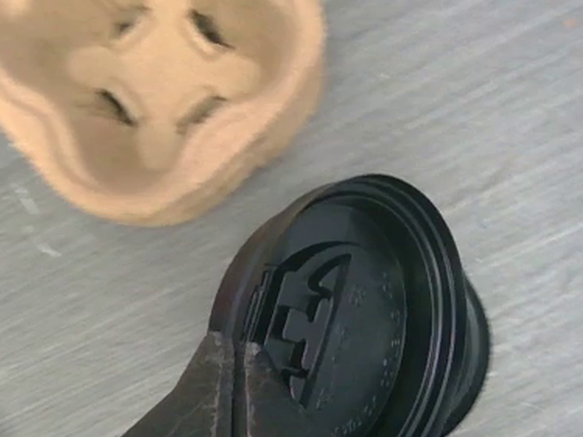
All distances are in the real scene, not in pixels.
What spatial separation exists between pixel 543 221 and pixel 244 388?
0.212 meters

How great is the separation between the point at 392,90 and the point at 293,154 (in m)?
0.050

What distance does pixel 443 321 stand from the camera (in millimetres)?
196

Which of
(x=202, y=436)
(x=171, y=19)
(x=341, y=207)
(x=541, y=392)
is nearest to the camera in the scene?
(x=202, y=436)

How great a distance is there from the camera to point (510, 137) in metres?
0.291

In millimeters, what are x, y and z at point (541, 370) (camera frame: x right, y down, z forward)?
(104, 64, 283)

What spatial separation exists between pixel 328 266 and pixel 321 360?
0.084 ft

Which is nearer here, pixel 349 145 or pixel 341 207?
pixel 341 207

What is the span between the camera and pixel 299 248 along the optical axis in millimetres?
186

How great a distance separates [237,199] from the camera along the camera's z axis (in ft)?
0.962

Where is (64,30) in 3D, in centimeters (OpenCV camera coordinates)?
(-8.3, -6.8, 24.6)

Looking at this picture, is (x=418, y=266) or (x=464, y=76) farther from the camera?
(x=464, y=76)

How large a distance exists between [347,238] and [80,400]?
16.5 centimetres

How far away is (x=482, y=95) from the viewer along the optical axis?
29.3 centimetres

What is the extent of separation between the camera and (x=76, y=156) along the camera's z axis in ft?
0.718

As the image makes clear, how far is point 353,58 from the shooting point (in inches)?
11.65

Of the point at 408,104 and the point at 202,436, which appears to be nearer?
the point at 202,436

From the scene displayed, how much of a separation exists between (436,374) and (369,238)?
0.043m

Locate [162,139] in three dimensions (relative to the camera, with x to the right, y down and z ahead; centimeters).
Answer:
(-5.0, -3.0, 25.8)

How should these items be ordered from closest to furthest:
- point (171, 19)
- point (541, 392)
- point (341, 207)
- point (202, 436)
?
point (202, 436) → point (341, 207) → point (171, 19) → point (541, 392)

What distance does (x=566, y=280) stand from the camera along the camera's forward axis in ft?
0.937

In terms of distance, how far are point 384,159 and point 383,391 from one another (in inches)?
4.92

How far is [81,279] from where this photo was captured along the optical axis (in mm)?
293
